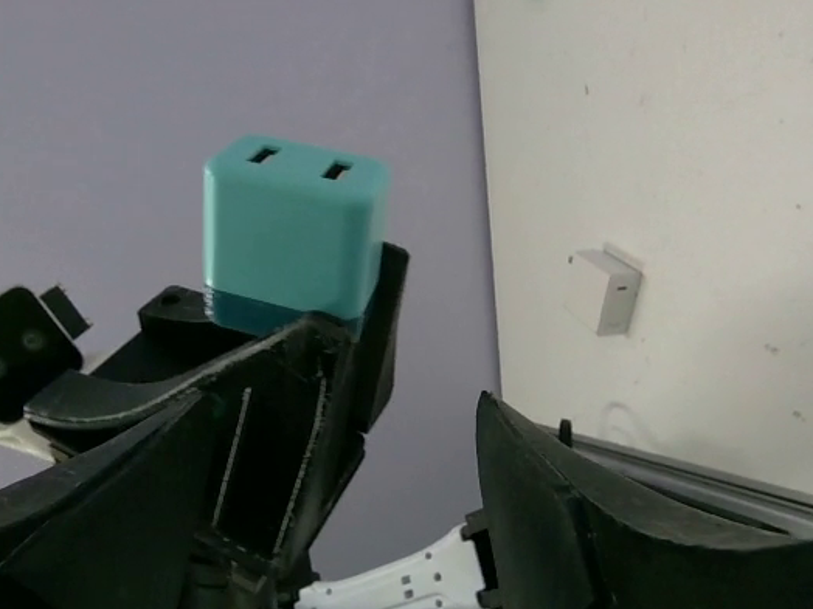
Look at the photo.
**Question:** If I flick the small white block at (x=604, y=285) sideways toward whichever left-or-right border of the image is farthest, does it go right or left?
**Answer:** left

**Question:** To narrow the gap between the small white block at (x=604, y=285) and the teal plug at (x=294, y=213) by nudging only the teal plug at (x=294, y=213), which side of the teal plug at (x=294, y=213) do you touch, left or right, in the camera's view?
**Answer:** left

**Question:** Moving at the same steady speed straight from the camera, which could the gripper reach first, the teal plug at (x=294, y=213) or the small white block at (x=604, y=285)?
**Answer:** the teal plug

